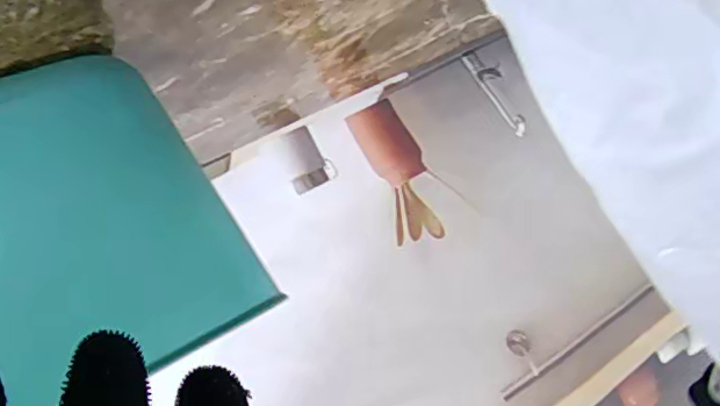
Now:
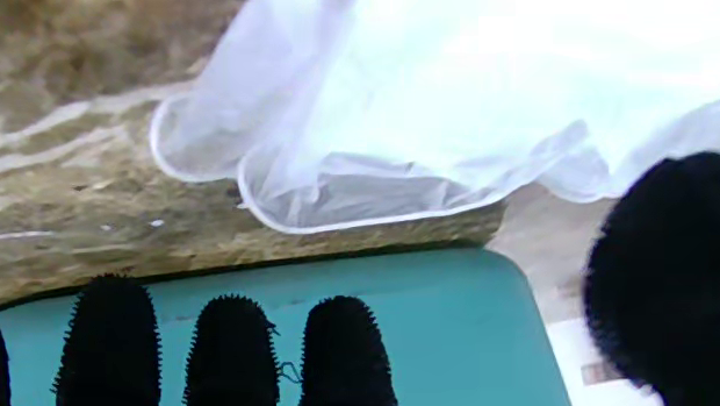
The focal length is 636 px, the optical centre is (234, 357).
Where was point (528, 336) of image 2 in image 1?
[150, 115]
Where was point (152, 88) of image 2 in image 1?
out of view
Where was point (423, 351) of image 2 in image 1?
[64, 142]
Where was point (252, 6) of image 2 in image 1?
out of view
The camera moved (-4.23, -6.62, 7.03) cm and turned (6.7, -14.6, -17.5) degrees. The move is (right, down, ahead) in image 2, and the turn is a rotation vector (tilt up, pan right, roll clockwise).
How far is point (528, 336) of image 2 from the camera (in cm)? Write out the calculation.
Same point in image 1: (150, 115)
Lens distortion: small
Corrected for the turn = (150, 115) rotated by (-6.7, 14.6, 17.5) degrees = (375, 205)
Shift in x = 375 - 528 = -153 px
Pixels from centre = 375 - 234 = 141 px
Depth = (focal length × move right - pixels from centre × move ahead) / shift = (636 × (-4.23) - 141 × 7.03) / (-153) = (-2690.28 - 991.23) / (-153) = -3681.51 / (-153) = 24.1 cm
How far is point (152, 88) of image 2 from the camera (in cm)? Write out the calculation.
Same point in image 1: out of view, so can't triangulate
Depth by eye ≈ 11.7 cm
